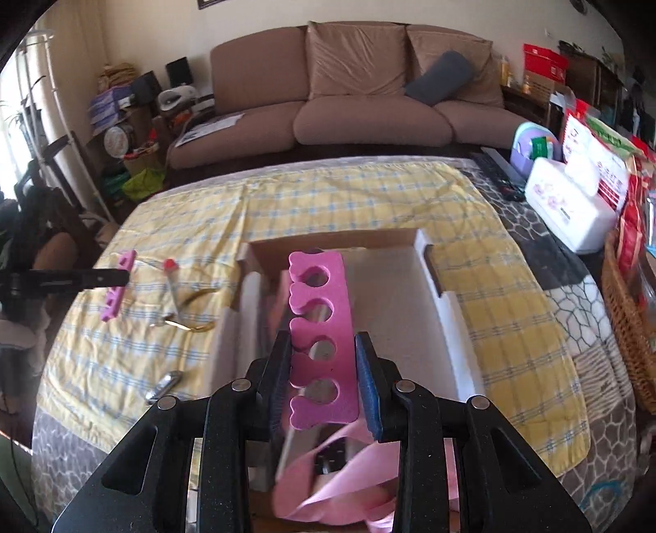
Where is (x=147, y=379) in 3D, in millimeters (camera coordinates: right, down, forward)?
(-189, 116, 208)

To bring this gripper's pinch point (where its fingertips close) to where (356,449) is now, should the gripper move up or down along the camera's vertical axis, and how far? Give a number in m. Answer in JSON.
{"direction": "down", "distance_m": 0.073}

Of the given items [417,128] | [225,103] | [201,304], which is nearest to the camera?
[201,304]

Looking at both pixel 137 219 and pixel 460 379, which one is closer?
pixel 460 379

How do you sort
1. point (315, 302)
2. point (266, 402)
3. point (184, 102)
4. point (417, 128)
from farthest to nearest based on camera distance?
point (184, 102) > point (417, 128) > point (315, 302) > point (266, 402)

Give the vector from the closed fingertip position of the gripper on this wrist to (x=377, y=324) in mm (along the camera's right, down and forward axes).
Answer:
(41, 3, 58)

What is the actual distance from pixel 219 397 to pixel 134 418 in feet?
0.76

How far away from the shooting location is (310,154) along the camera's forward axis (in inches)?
35.59

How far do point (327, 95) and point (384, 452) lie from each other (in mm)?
1400

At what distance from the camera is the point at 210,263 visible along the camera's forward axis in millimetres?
319

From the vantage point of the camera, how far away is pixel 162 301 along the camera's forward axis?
28.2 centimetres

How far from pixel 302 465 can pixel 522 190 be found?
52.8 centimetres

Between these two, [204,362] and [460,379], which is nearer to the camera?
[460,379]

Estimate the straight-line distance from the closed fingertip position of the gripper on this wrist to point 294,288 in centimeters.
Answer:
3.2

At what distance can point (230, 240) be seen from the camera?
344 millimetres

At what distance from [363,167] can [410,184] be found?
10.8 cm

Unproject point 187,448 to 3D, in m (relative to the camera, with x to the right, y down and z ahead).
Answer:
(-0.041, 0.053, 0.054)

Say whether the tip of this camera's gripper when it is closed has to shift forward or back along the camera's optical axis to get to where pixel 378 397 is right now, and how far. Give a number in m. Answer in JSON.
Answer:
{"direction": "back", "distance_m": 0.056}

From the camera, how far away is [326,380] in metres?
0.11

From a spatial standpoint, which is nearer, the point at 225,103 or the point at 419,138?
the point at 419,138

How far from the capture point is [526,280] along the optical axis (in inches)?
9.18

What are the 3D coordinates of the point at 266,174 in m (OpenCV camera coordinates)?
(-0.113, -0.201, 0.480)

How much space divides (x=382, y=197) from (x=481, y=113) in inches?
38.14

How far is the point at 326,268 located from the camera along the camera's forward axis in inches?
5.62

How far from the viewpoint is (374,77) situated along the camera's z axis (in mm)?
999

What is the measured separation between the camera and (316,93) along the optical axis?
108.3 centimetres

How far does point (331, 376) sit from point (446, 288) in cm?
19.5
